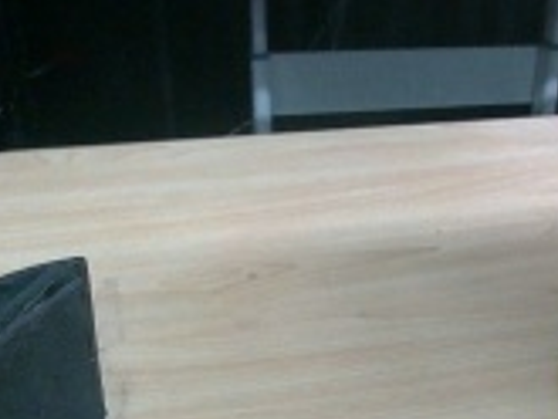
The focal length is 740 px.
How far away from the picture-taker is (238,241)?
37.9 cm

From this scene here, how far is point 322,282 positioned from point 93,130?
5.273ft

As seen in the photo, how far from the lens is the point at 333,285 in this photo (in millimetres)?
334

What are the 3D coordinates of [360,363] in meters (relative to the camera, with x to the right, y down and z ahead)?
(0.032, 0.059, 0.278)

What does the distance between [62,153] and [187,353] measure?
0.837 ft

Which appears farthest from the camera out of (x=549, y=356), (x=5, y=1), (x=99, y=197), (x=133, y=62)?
(x=5, y=1)

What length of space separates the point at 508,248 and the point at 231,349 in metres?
0.157

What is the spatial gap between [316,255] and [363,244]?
25mm

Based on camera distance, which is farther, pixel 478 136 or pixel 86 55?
pixel 86 55

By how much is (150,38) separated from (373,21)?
58.5 centimetres

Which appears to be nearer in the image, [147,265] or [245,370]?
[245,370]

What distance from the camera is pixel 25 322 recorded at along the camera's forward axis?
0.256ft

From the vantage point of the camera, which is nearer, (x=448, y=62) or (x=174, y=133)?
(x=174, y=133)

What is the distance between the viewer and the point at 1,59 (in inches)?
72.81

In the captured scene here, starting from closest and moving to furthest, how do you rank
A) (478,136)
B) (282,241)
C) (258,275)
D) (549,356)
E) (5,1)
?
(549,356), (258,275), (282,241), (478,136), (5,1)

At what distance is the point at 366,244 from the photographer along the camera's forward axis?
0.370m

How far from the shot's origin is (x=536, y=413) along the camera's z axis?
0.802ft

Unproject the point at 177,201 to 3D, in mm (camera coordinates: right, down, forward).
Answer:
(-56, -4, 430)

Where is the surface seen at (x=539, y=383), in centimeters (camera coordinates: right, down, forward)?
(9.7, 6.5, 26.0)

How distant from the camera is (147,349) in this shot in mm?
293

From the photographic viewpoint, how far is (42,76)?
1.885 meters

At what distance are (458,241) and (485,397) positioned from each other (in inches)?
5.12

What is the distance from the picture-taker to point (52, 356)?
0.082 m
